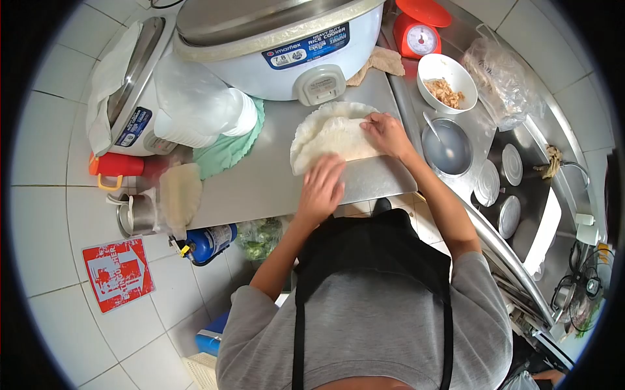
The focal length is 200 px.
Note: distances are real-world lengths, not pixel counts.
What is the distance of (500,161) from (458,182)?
37.3cm

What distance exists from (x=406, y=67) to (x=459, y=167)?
0.303 meters

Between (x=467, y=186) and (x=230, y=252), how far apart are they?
127.4 centimetres

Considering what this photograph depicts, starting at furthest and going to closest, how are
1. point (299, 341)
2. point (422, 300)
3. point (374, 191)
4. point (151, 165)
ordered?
1. point (151, 165)
2. point (374, 191)
3. point (422, 300)
4. point (299, 341)

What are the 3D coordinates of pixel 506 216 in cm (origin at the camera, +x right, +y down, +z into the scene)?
(73.5, 6.6, 50.3)

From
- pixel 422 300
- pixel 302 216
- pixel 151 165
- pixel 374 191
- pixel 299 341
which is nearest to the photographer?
pixel 299 341

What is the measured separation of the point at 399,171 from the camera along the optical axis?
424mm

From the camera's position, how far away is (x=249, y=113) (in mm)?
401

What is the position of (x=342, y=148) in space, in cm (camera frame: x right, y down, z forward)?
(5.6, -10.7, 40.7)

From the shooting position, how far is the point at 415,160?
0.330m

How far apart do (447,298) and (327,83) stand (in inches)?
15.70

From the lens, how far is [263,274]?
364 millimetres

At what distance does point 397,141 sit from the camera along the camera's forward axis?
33.7cm

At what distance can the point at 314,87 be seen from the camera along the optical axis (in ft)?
1.059

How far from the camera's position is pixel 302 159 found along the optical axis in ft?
1.387

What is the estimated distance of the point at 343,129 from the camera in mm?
406

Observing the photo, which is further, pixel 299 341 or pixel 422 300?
pixel 422 300

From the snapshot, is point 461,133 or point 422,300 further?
point 461,133

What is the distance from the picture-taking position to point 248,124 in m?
0.433

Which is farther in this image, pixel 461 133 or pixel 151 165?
pixel 151 165

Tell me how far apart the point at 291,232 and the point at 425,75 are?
0.579m

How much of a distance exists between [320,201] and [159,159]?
2.279 ft

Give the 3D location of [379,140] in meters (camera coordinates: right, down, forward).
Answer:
(0.122, -0.115, 0.360)
